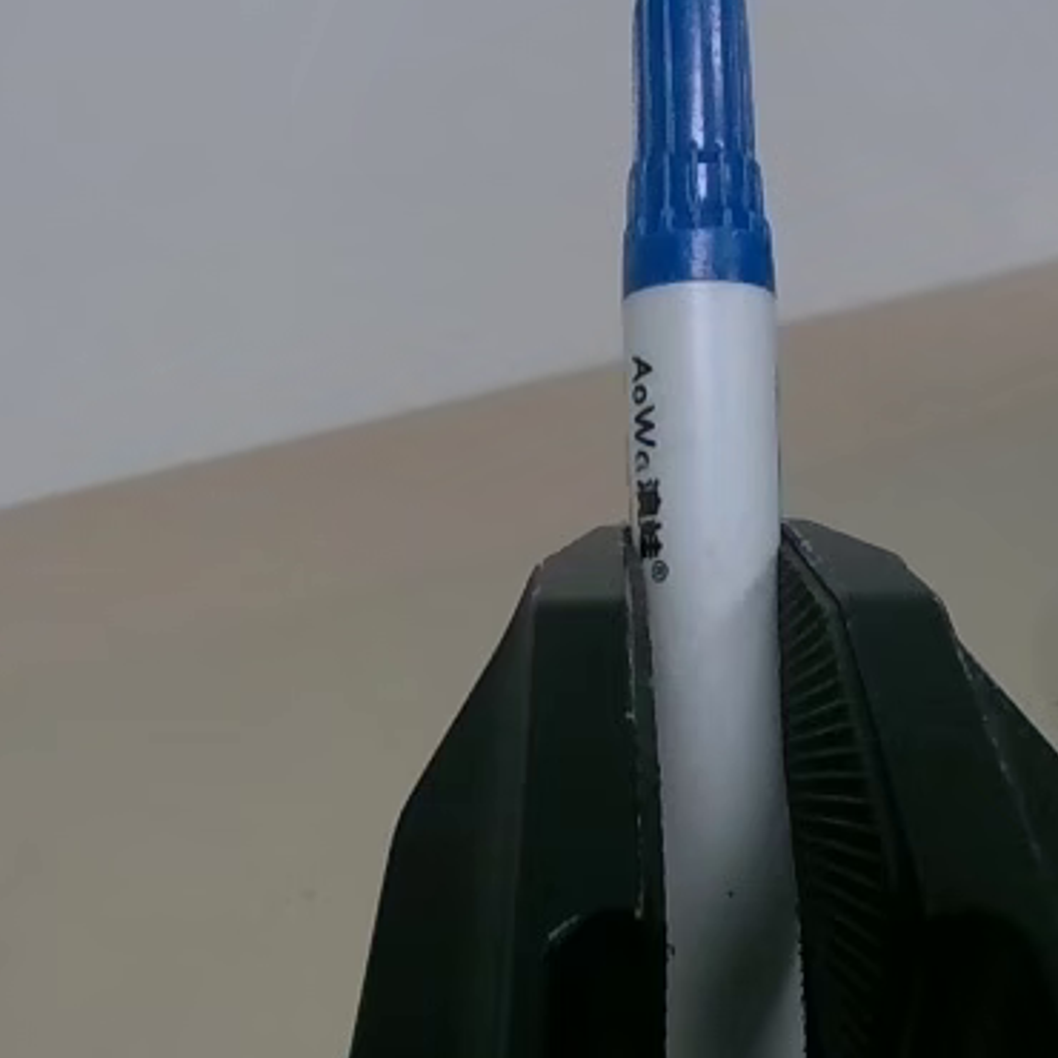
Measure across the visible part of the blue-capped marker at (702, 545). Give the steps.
True span ≈ 1.2 cm
Edges: (635, 548), (775, 543)
Apparent span = √((775 - 635)² + (548 - 543)²) = 140 px
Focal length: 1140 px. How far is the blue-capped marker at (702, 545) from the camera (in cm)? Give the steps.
Depth = focal length · true span / apparent span = 1140 · 1.2 / 140 = 9.8 cm
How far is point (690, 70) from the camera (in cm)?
10.3
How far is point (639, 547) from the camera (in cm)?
9.5
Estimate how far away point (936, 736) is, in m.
0.066
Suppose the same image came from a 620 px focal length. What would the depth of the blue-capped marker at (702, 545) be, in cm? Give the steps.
Depth = focal length · true span / apparent span = 620 · 1.2 / 140 = 5.3 cm
